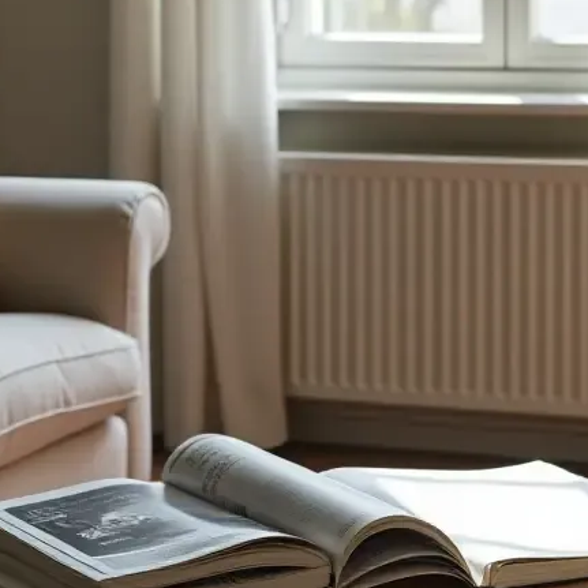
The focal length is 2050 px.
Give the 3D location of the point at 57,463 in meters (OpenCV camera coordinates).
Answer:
(-0.36, 0.26, 3.19)

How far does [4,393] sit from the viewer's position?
9.69ft

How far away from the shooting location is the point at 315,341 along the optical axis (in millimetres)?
4255

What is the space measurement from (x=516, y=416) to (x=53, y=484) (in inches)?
52.8

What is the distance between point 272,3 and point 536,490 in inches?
82.0

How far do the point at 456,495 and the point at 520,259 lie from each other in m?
1.89

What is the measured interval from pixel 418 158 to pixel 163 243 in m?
0.74

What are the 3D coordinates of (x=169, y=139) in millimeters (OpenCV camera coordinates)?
(-253, -315, 4210)

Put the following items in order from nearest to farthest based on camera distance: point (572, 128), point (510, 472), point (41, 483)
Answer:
point (510, 472) → point (41, 483) → point (572, 128)

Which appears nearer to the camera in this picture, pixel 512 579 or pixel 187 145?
pixel 512 579

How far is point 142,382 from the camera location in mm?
3414

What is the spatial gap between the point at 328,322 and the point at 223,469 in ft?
7.09

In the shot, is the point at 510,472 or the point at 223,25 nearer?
the point at 510,472

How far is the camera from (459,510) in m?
2.14

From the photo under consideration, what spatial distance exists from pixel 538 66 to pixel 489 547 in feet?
7.67

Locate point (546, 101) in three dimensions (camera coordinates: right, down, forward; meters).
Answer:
(0.50, -0.38, 4.05)

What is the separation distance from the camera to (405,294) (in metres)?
4.16

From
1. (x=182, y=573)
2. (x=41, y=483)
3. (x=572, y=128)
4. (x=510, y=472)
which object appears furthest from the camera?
(x=572, y=128)

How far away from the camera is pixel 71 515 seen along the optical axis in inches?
80.0

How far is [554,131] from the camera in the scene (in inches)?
163

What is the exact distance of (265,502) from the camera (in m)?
2.00

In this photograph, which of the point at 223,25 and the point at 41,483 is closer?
the point at 41,483

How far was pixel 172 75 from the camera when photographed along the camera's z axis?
4188 millimetres
